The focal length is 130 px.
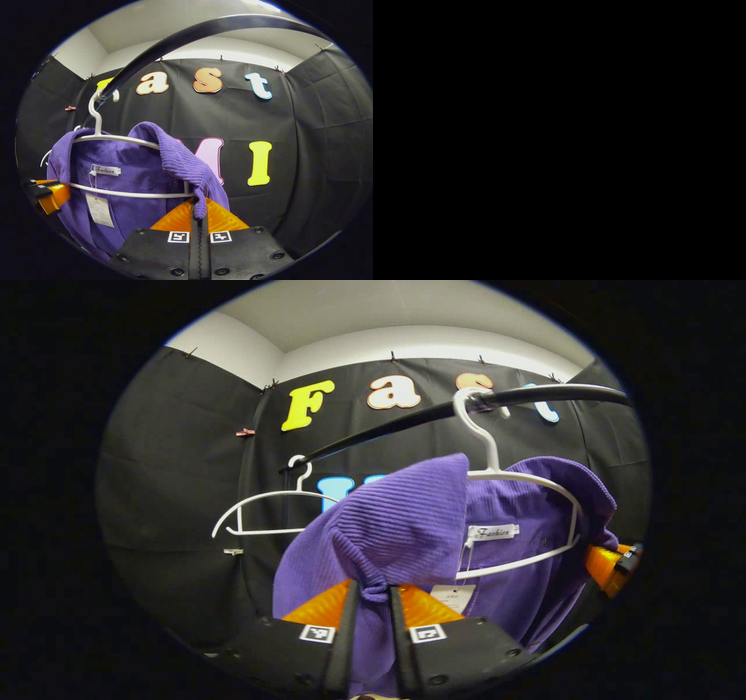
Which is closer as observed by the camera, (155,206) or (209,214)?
(209,214)

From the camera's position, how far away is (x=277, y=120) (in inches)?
26.90

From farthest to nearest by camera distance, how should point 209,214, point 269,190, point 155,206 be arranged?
point 269,190, point 155,206, point 209,214

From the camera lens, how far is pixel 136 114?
711 mm

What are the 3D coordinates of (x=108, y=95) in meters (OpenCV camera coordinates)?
(-0.121, -0.076, 0.153)

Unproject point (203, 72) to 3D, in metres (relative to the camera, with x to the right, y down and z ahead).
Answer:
(0.109, -0.542, 0.752)

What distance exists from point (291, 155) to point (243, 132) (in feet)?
1.438

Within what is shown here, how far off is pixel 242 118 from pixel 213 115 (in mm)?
182

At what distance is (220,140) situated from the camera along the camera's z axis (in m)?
0.670

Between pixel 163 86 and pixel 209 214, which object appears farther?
pixel 163 86

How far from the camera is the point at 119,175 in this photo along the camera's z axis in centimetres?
16.6

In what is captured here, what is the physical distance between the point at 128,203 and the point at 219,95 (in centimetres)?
76.5

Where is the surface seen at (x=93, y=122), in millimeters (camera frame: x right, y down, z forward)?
(-679, -152, 716)

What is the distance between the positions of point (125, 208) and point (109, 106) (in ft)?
2.728

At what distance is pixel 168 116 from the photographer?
27.79 inches

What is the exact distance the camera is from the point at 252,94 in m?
0.716

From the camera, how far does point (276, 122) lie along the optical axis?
68.3 cm

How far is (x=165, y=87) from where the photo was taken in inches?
29.18

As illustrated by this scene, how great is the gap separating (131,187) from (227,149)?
1.950ft

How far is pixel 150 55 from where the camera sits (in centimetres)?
8.8

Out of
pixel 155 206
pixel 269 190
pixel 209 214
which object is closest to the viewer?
pixel 209 214

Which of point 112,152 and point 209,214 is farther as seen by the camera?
point 112,152

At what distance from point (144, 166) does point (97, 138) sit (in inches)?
3.41
